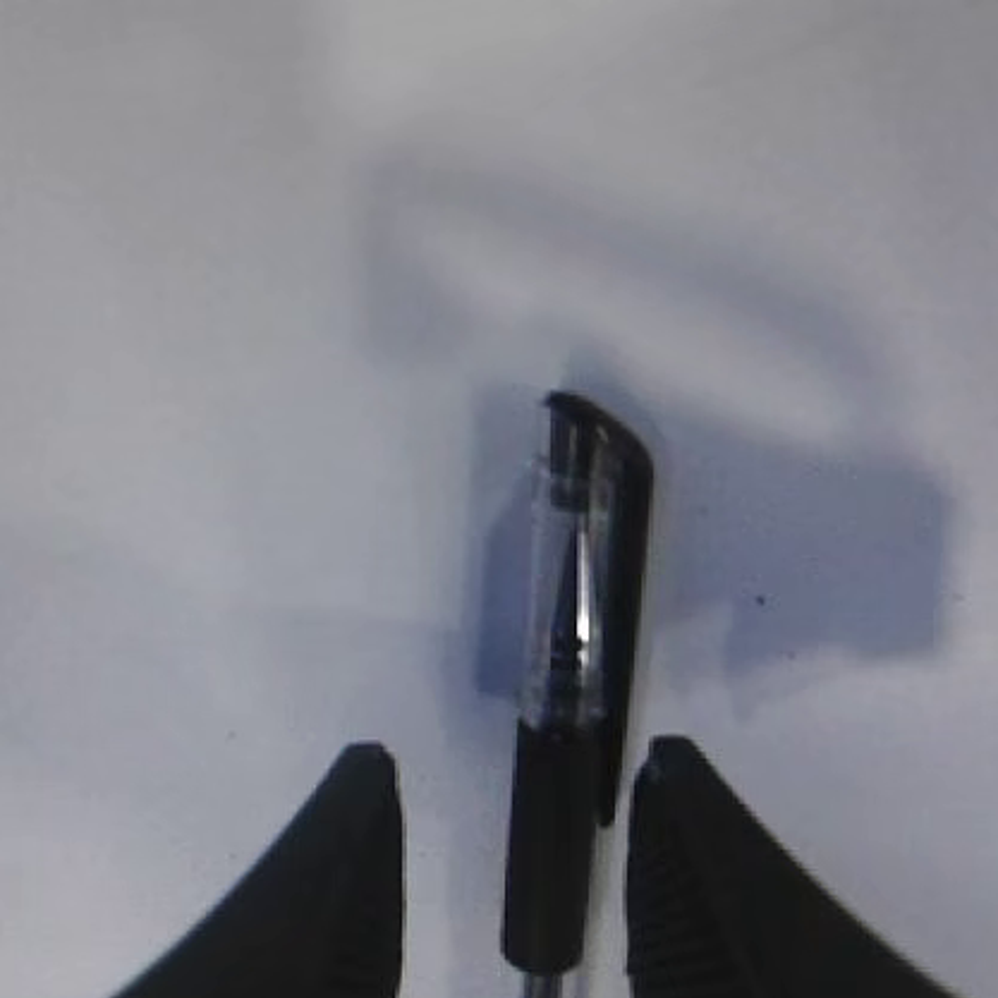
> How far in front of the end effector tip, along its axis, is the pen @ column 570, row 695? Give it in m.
0.014 m along the approach axis.
